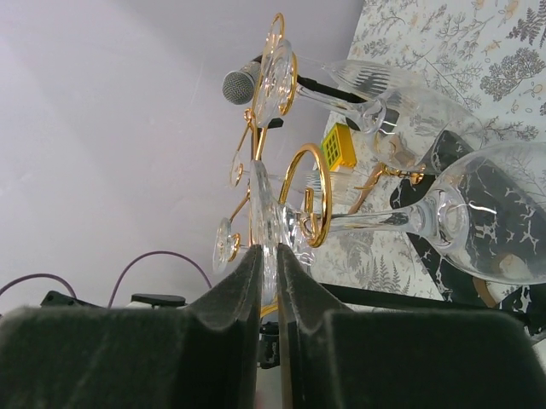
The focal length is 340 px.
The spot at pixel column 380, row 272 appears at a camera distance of 0.55 m.
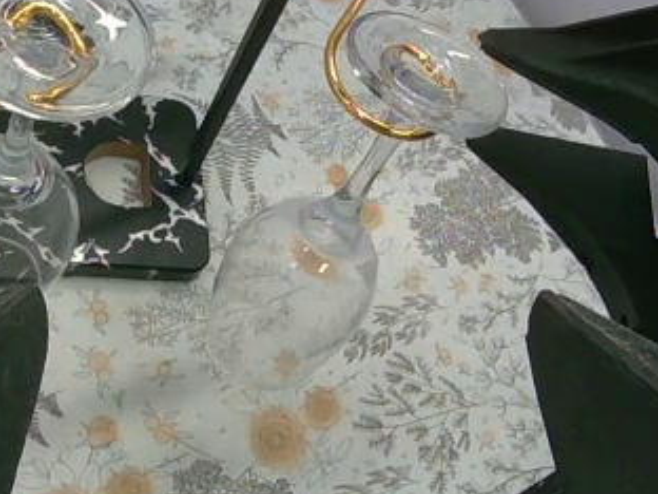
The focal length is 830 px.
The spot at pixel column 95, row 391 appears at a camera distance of 0.51 m.
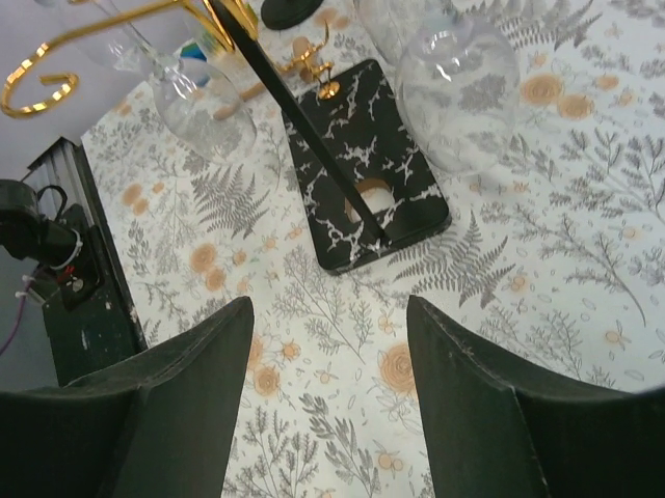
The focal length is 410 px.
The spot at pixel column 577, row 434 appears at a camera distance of 0.05 m.
